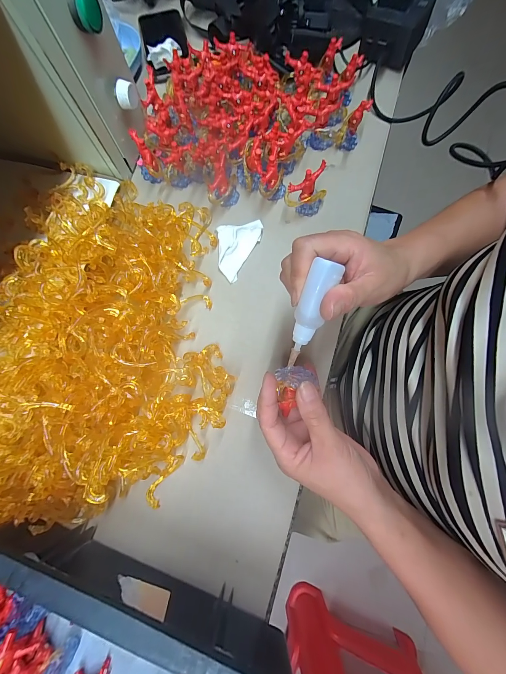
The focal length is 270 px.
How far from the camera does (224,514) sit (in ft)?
0.906

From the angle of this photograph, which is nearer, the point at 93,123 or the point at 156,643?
the point at 156,643

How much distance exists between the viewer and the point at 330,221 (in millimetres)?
356

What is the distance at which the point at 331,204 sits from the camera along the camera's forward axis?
0.355 meters

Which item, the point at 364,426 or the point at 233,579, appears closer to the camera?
the point at 233,579

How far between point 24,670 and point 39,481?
0.476 ft

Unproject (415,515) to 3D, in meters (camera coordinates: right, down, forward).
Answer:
(0.144, 0.159, 0.243)

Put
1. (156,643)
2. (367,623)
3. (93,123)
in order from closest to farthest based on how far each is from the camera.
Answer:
(156,643) → (93,123) → (367,623)

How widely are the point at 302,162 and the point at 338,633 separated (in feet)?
3.713

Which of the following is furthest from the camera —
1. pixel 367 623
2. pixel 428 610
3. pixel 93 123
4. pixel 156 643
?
pixel 367 623

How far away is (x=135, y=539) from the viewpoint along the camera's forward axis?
0.271 meters

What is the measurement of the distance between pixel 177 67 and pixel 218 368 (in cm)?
41.3

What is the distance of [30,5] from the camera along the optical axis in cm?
21.4

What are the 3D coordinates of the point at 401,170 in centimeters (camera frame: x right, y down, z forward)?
(53.0, -59.4, 97.8)

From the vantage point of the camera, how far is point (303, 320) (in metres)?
0.207

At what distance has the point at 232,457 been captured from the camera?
28.9 centimetres

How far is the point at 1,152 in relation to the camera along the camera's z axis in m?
0.368

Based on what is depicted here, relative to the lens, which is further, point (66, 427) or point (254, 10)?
point (254, 10)

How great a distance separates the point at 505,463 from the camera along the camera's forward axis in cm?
17.3

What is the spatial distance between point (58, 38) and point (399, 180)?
108.4cm

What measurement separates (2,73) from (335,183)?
0.382 m

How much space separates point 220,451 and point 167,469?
57 mm

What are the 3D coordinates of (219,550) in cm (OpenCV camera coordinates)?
(-3.3, 20.9, 26.7)
